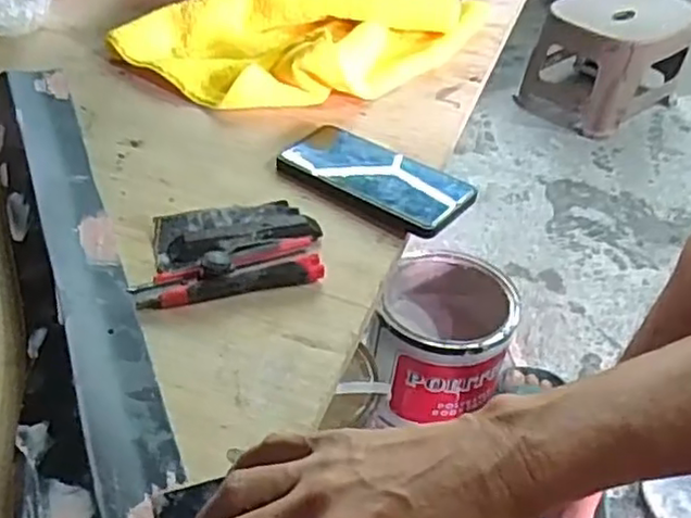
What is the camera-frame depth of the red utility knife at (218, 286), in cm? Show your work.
Edge pixels: (135, 299), (324, 265)
Physical size parallel to the image plane ≈ 14.2 cm
Size in pixels = √((324 − 135)² + (299 − 265)²) = 192 px
Focal length ≈ 700 px
Depth = focal length × physical size ÷ size in pixels = 700 × 14.2 ÷ 192 = 51.8 cm
